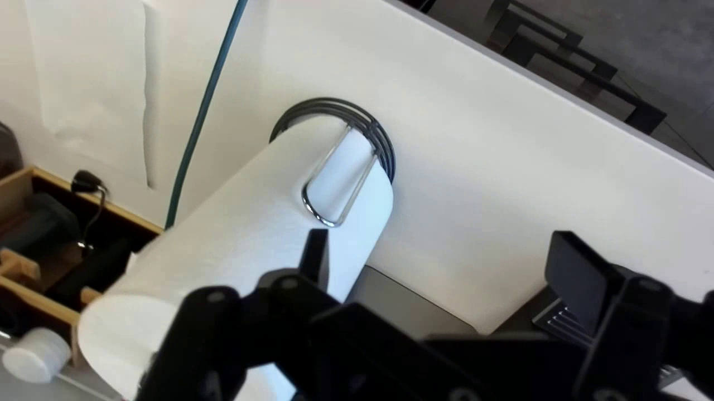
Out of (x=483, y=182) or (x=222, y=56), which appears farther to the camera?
(x=483, y=182)

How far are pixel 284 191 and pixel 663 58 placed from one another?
48.08 inches

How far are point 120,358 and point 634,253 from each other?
549 mm

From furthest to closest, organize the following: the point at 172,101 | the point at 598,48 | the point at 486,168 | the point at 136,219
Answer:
the point at 598,48, the point at 136,219, the point at 172,101, the point at 486,168

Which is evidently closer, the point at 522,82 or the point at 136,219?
the point at 522,82

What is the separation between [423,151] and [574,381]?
432 mm

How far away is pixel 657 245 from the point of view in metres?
0.486

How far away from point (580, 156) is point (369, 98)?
0.797 feet

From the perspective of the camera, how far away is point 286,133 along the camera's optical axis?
45.4 centimetres

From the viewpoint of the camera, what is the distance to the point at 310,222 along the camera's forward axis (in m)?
0.357

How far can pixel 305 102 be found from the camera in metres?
0.487

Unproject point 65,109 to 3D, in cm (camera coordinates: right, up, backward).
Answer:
(-40.9, 12.9, -56.9)

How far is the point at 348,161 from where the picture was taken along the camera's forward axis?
44.6cm

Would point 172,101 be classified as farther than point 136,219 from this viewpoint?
No

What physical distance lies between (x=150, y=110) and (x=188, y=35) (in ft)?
0.420

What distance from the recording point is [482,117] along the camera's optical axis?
1.487 ft

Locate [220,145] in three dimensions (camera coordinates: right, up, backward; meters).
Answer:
(-0.191, 0.078, -0.558)

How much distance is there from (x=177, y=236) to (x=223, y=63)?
241 millimetres

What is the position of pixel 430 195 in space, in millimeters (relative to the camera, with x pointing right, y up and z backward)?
(91, 9, -526)

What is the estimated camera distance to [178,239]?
29.9 cm

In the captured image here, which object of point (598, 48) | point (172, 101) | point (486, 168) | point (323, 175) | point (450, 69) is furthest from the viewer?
point (598, 48)

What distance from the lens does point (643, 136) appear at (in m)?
0.438

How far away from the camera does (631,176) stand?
0.448 meters
